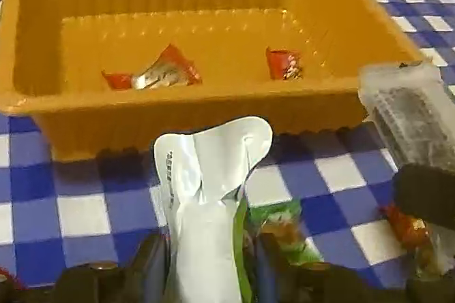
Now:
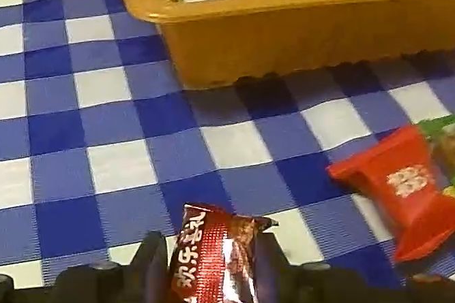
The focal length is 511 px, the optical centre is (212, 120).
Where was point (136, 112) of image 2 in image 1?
[9, 177]
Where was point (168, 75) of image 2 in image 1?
[42, 146]
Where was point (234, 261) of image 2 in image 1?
out of view
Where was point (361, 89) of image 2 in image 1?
hidden
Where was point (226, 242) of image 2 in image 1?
out of view
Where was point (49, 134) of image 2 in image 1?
out of view
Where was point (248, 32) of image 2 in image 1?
[96, 122]
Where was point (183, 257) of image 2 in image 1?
out of view
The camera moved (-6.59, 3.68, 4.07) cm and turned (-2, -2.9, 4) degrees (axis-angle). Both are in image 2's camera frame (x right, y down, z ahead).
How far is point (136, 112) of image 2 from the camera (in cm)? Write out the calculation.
Match in image 1: (9, 177)
Lens distortion: too large to triangulate
Depth: about 25.2 cm
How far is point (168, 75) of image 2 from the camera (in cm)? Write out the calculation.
Match in image 1: (42, 146)
Lens distortion: too large to triangulate
Depth: about 27.5 cm
